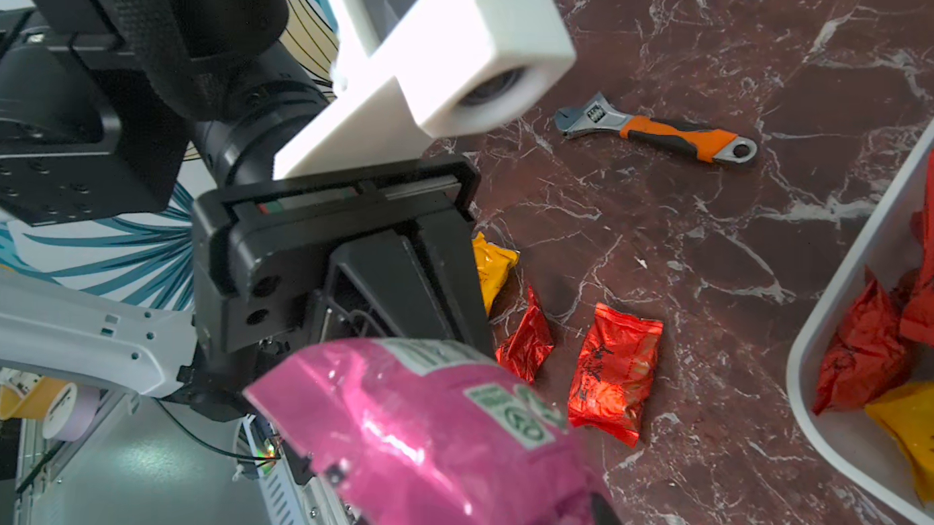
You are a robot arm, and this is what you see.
[request] How wide does the hand have to open to take the red sachet at (617,356), in millimetres? Just the number.
[reply] 56
[request] how long is the thing, the red sachet at (617,356)
I need it in millimetres. Just the number.
[reply] 87
[request] How far away from the viewer does the magenta bag sit, in millimetres? Just the number.
[reply] 71
[request] How far does the red sachet at (617,356) lie from the point of view of this shot, in millimetres? Just the number.
[reply] 357
